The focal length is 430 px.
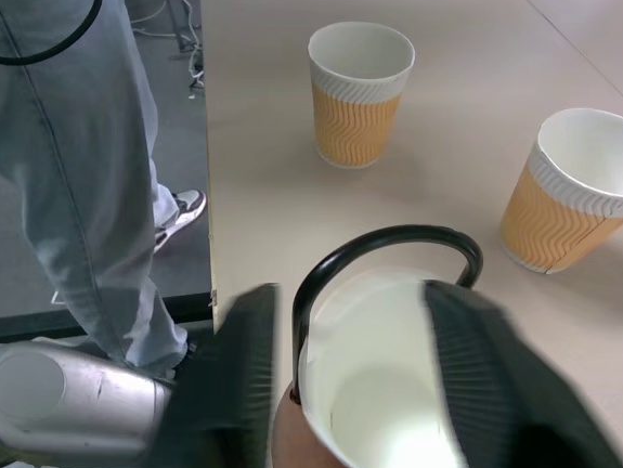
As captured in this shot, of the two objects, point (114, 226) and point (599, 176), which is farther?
point (114, 226)

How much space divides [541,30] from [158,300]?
81.5cm

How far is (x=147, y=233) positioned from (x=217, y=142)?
443 mm

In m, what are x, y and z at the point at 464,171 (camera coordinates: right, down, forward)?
(0.118, -0.048, 0.333)

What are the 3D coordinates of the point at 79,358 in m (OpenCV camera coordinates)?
(-0.193, 0.103, 0.352)

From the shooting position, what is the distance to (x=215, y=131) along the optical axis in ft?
1.126

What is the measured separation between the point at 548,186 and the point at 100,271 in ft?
2.186

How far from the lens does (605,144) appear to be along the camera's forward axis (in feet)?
0.858

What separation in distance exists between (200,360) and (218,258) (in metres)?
0.205

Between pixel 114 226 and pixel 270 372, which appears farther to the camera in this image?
pixel 114 226

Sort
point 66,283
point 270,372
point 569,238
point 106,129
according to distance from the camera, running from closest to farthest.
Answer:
point 270,372 < point 569,238 < point 106,129 < point 66,283

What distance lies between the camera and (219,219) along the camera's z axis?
0.957 ft

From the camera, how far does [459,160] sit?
1.113 ft

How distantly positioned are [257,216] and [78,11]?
1.044 ft

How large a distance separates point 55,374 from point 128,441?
88 millimetres

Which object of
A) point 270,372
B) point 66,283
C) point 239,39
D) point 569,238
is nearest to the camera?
point 270,372

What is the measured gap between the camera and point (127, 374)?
38.9cm

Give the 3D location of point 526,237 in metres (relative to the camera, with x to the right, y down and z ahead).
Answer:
(0.133, 0.002, 0.267)

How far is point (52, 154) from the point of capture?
1.716ft

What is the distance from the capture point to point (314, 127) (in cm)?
32.2

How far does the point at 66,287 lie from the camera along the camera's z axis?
701 mm

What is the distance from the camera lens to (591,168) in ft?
0.880

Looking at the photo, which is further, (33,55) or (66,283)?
(66,283)
